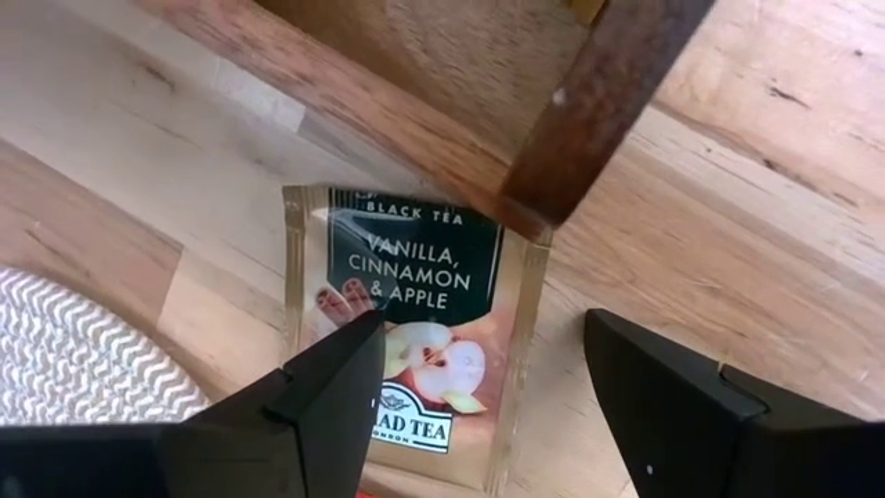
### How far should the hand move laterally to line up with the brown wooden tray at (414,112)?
1.8cm to the left

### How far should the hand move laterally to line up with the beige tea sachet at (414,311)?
1.9cm to the left

